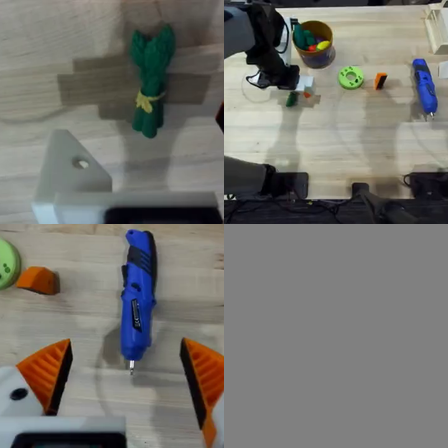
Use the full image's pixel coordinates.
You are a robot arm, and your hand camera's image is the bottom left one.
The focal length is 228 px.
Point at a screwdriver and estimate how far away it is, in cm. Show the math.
Pixel: (137, 298)
Endpoints: (122, 301), (155, 302)
Span in the image = √((155 - 122)² + (302 - 301)²) = 33 px
Real span ≈ 5.2 cm
Depth = focal length · real span / span in the image = 228 · 5.2 / 33 = 35.9 cm
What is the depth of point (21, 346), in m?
0.40
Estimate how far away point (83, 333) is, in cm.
39.3
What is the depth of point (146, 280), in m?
0.35
